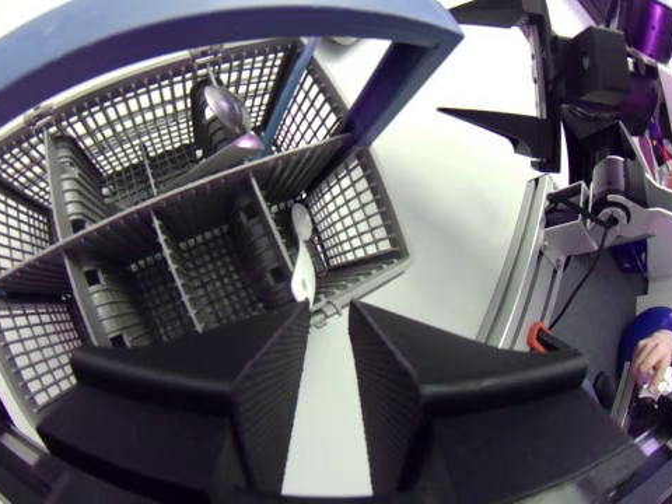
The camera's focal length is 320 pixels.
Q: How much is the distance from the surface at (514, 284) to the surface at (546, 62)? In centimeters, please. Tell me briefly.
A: Close to 23.2 cm.
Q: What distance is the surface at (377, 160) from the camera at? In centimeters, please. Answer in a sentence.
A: The camera is 16.1 cm from the surface at (377, 160).
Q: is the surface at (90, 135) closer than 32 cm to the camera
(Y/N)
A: Y
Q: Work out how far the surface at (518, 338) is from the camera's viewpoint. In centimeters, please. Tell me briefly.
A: Looks like 29.1 cm.
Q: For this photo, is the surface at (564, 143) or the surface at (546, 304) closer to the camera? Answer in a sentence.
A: The surface at (546, 304) is closer to the camera.
